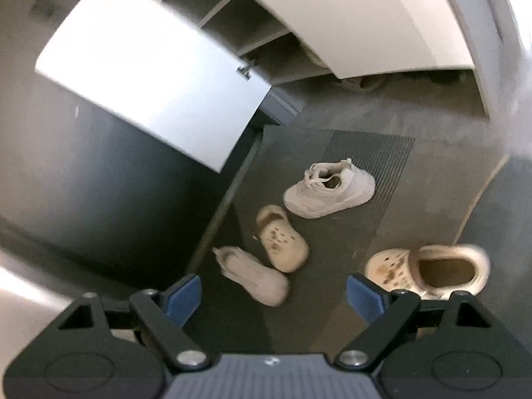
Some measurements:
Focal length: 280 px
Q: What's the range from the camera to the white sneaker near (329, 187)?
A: 0.658 meters
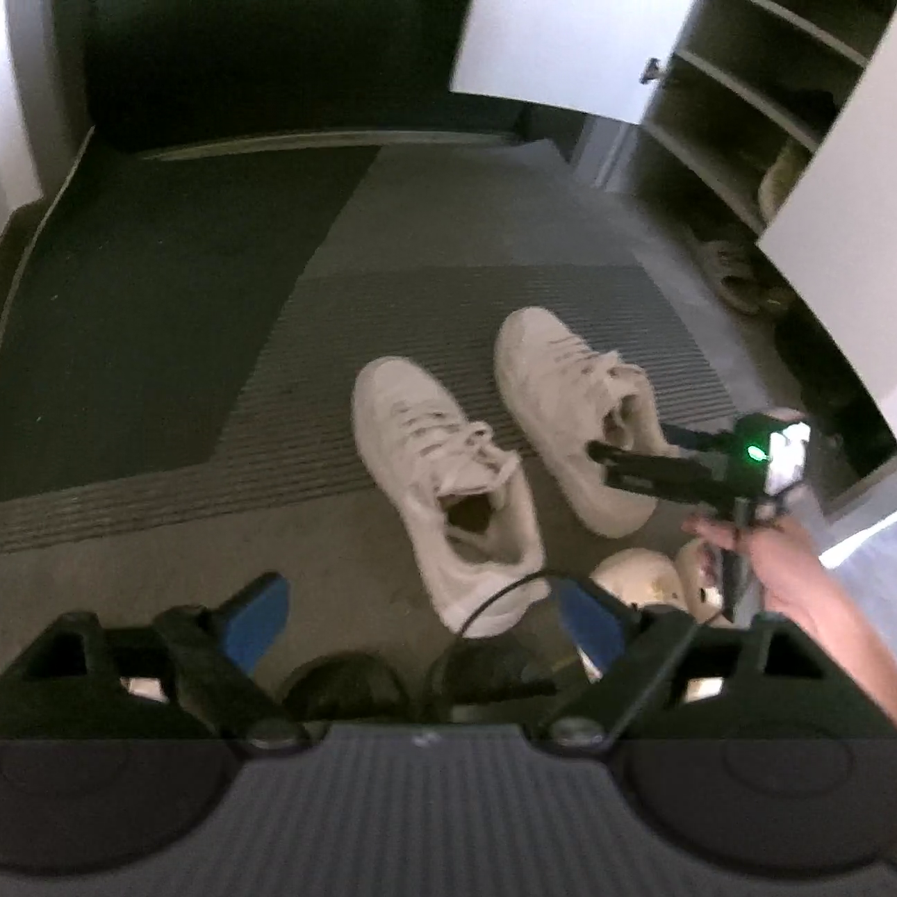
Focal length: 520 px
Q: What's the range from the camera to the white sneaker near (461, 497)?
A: 0.419 meters
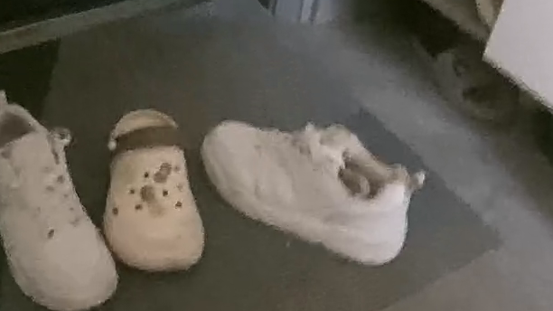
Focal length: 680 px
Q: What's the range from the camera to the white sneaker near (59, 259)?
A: 0.682 meters
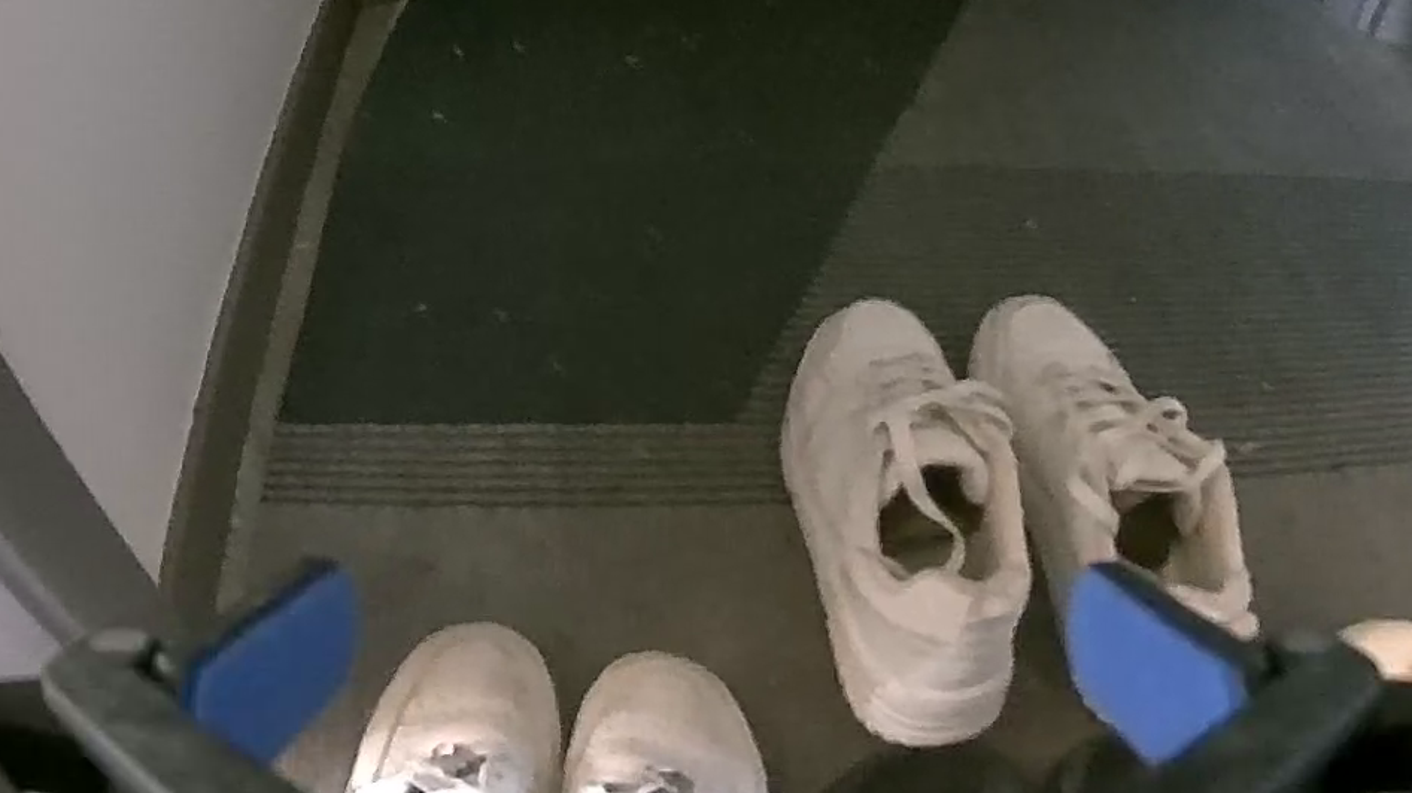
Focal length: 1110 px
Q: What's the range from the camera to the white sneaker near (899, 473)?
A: 0.569 meters
